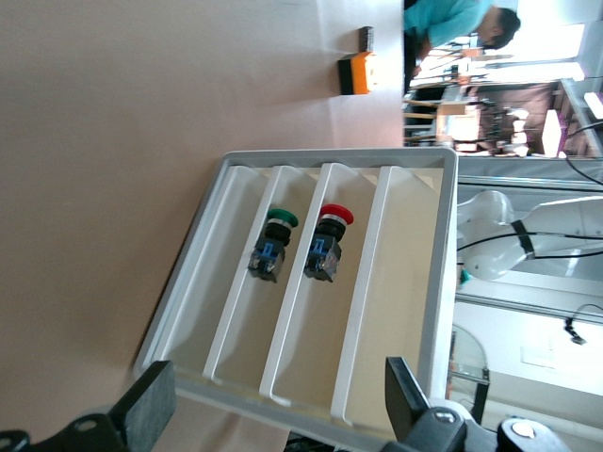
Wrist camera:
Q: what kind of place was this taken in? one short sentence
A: It looks like a robotics lab or workshop.
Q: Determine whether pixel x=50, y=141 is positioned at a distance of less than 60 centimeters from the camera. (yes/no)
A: yes
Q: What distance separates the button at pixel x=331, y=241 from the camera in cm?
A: 37.2 centimeters or so.
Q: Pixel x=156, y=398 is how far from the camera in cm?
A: The depth is 13.4 centimeters.
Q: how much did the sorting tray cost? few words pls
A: can't tell from a photo
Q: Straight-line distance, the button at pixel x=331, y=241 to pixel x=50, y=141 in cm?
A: Around 25.7 centimeters, point to point.
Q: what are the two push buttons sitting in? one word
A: tray
